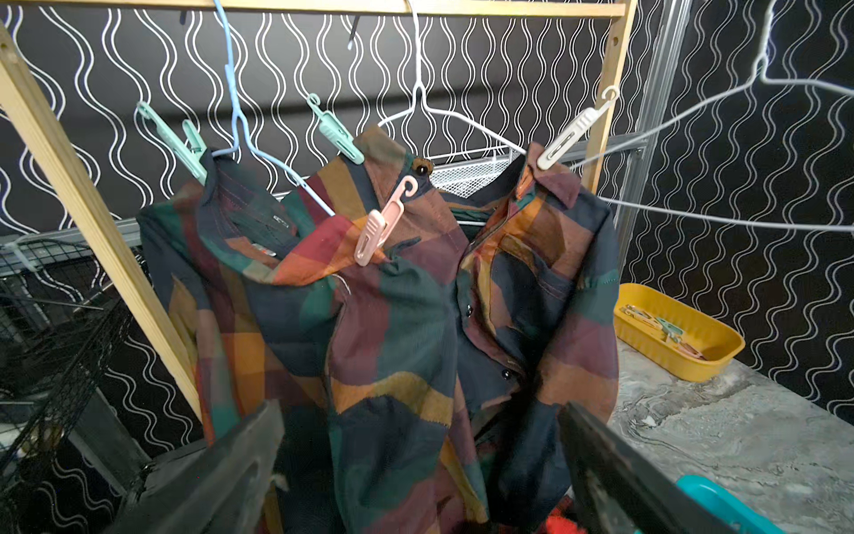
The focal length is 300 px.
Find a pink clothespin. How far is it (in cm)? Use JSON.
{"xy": [380, 223], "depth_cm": 19.5}
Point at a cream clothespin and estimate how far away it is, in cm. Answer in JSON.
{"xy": [582, 121], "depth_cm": 25.1}
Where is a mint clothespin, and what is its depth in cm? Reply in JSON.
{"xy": [333, 130], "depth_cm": 29.7}
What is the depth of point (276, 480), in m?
0.341
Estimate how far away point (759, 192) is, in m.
0.589
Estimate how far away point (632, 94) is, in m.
0.705
